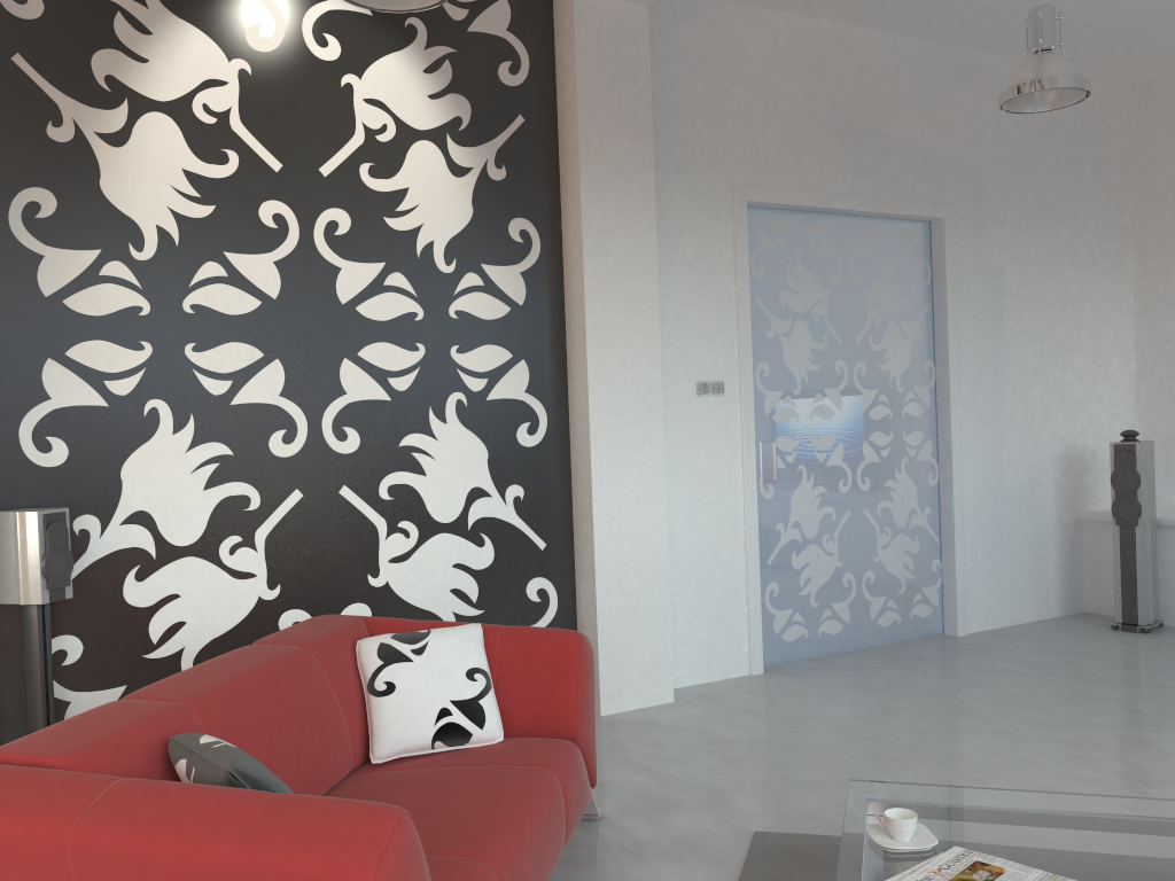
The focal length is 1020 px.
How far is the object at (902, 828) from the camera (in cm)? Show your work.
Edge pixels: (867, 823), (938, 842)
Actual size ≈ 18.0 cm
Size in pixels = √((938 − 867)² + (842 − 823)²) = 73 px
Depth = focal length × actual size / size in pixels = 1020 × 18.0 / 73 = 251.5 cm
